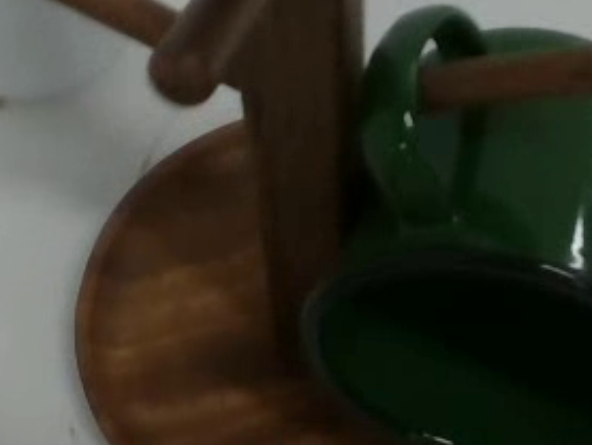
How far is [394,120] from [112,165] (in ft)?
0.583

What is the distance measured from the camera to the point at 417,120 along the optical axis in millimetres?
268

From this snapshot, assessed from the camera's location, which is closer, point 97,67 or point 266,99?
point 266,99

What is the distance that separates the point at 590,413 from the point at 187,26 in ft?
0.565

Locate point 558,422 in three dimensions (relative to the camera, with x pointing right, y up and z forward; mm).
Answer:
(66, -50, 317)

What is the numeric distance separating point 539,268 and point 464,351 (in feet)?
0.250

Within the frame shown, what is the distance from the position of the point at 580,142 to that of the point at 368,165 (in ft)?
0.159

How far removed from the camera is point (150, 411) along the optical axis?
366 millimetres

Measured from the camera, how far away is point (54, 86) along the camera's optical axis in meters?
0.432

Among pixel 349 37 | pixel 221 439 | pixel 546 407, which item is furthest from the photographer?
pixel 221 439

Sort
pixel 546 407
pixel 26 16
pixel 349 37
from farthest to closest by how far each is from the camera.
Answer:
pixel 26 16 → pixel 546 407 → pixel 349 37

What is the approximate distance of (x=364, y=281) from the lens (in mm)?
279

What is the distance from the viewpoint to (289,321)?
0.353 meters

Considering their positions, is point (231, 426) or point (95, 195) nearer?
point (231, 426)

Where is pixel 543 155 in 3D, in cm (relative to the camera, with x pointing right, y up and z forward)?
(5.5, 1.5, 28.5)

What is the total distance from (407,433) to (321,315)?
0.164 feet

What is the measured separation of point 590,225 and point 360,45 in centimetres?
6.2

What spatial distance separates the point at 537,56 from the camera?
0.253 m

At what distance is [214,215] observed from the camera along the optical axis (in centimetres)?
39.4

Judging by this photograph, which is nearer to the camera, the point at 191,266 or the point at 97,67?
the point at 191,266

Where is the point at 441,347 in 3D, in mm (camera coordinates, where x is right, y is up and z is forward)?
(38, -32, 331)

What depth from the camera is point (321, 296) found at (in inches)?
11.29

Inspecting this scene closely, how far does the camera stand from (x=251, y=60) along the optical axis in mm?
254
